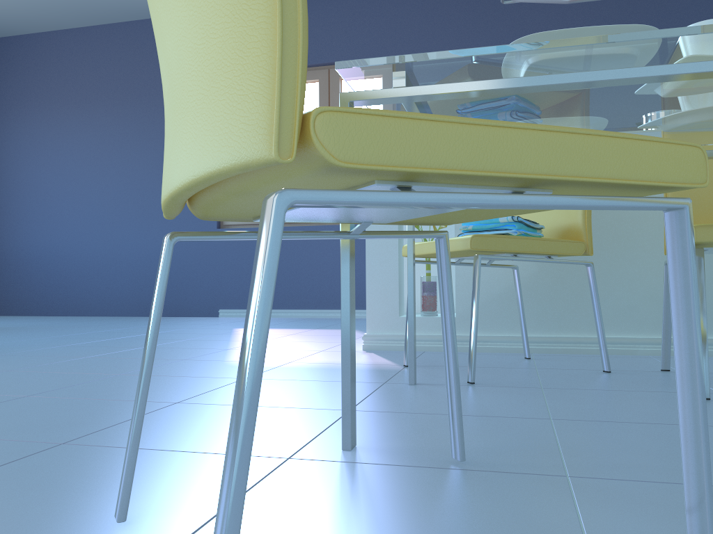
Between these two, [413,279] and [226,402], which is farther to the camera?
[413,279]

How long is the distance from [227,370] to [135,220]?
12.1 feet

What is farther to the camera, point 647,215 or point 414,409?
point 647,215

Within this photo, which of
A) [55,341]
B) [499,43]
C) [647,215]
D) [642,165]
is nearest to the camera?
[642,165]

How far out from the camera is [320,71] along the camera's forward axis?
484cm

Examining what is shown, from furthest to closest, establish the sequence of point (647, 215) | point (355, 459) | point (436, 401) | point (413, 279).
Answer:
point (647, 215)
point (413, 279)
point (436, 401)
point (355, 459)

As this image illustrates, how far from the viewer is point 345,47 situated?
4.75 meters

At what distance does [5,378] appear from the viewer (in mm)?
1717

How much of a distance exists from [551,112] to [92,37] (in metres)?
5.19

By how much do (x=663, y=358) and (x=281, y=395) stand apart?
1094mm

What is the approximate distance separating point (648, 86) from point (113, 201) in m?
4.91

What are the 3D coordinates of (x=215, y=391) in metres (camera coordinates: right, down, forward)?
(-0.34, 0.30, 1.49)

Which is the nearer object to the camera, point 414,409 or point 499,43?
point 414,409

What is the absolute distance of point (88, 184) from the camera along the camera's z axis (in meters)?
5.28

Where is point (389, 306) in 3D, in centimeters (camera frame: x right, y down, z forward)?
(13, 15, 238)

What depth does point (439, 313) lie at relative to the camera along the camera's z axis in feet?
8.66

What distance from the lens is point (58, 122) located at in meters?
5.37

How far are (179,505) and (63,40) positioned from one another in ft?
18.7

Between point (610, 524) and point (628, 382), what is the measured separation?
101cm

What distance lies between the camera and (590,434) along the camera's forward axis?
40.6 inches

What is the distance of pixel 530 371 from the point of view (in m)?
1.77

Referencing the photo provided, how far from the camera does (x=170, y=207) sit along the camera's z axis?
62cm

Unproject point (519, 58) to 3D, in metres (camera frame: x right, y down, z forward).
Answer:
(0.24, -0.30, 0.89)
